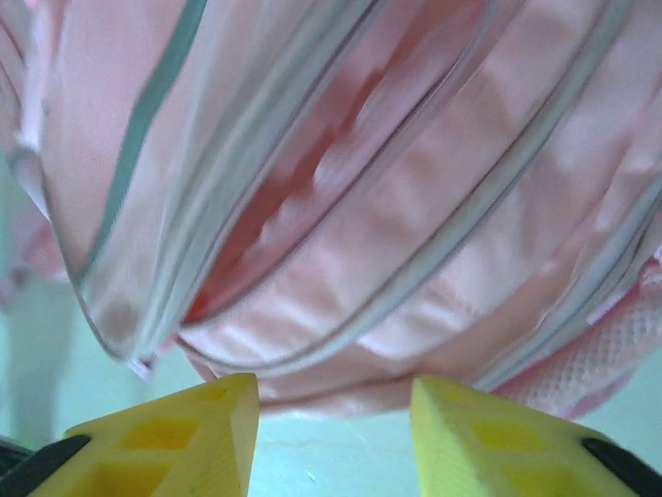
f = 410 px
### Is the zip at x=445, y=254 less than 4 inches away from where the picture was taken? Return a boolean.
False

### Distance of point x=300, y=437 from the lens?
Point x=300, y=437 has a depth from the camera of 11.1 inches.

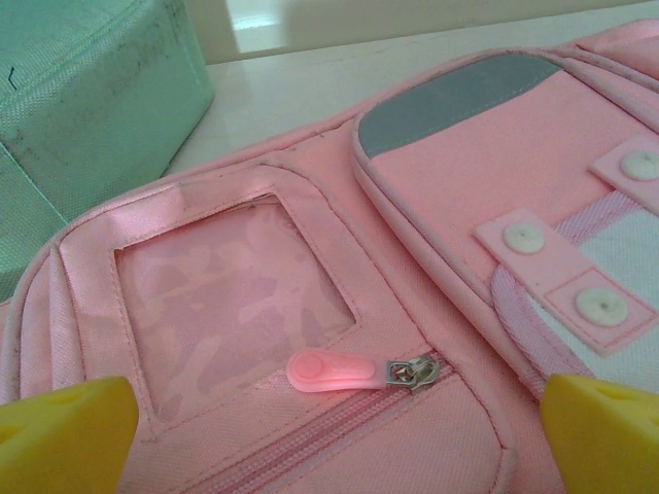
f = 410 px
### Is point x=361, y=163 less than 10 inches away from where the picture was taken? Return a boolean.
True

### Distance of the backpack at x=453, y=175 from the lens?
The backpack at x=453, y=175 has a depth from the camera of 6.7 inches.

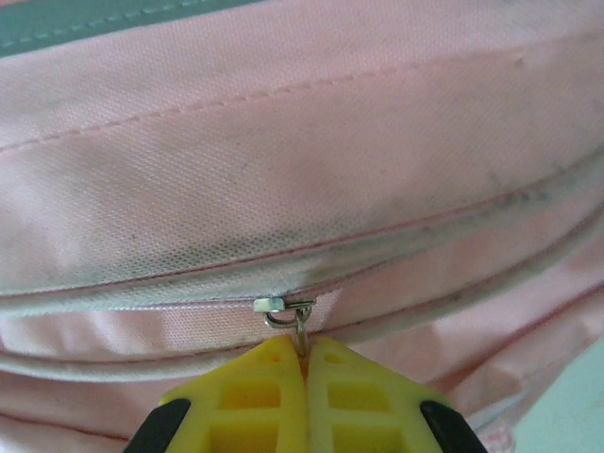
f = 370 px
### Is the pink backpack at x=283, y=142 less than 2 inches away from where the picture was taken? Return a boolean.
False

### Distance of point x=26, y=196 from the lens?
Point x=26, y=196 has a depth from the camera of 3.4 inches.

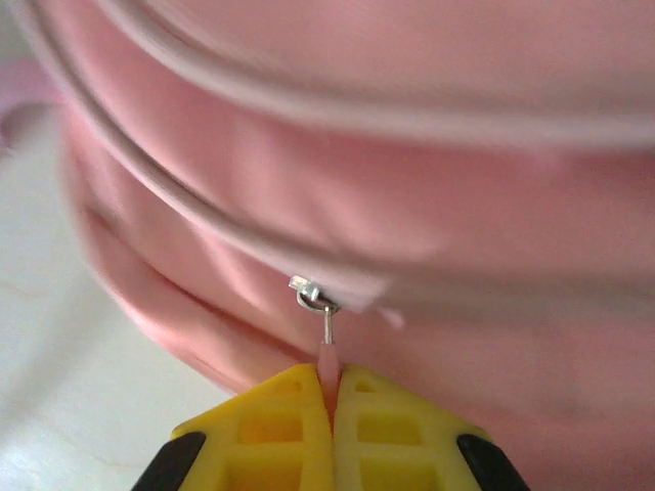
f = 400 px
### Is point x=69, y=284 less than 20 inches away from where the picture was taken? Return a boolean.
True

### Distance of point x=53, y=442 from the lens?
Point x=53, y=442 has a depth from the camera of 7.8 inches.

